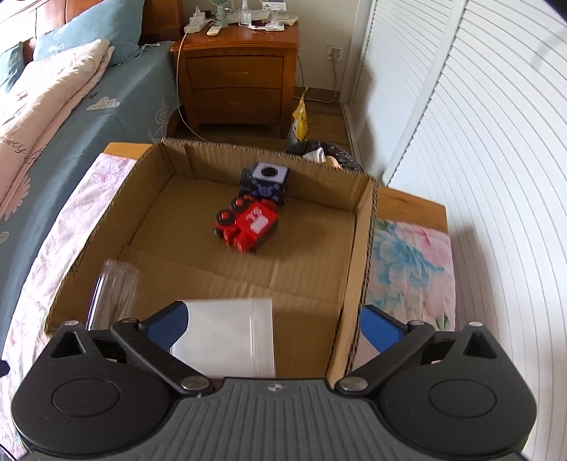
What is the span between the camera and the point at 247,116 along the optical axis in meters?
1.085

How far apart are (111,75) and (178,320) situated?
3.358 feet

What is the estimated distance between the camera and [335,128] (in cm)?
127.4

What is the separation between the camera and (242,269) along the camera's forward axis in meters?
0.265

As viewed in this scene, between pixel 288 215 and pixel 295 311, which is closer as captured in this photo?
pixel 295 311

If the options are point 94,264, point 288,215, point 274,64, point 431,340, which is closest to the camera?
point 431,340

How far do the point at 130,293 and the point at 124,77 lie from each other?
0.861 metres

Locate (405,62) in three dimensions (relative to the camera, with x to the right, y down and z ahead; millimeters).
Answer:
(378, -522, 652)

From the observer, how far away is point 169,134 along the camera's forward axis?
998 millimetres

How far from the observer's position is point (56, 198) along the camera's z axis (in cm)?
43.4

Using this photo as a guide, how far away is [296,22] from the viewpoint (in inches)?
36.72

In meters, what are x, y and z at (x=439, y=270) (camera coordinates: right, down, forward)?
(0.190, 0.046, 0.286)

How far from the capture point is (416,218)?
327mm

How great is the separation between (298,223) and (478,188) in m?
0.326

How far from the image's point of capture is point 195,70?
2.862 ft

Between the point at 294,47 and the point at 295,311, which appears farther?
the point at 294,47

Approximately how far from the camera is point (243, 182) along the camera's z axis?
0.279m

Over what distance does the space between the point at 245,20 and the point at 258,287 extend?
1119 mm

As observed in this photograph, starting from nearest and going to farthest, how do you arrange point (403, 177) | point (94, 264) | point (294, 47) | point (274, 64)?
point (94, 264) → point (403, 177) → point (294, 47) → point (274, 64)

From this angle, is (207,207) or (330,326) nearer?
(330,326)

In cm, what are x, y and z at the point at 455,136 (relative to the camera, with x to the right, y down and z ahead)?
(33.5, -18.6, 42.2)

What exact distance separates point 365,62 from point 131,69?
39.49 inches

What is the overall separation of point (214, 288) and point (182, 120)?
1.089 m
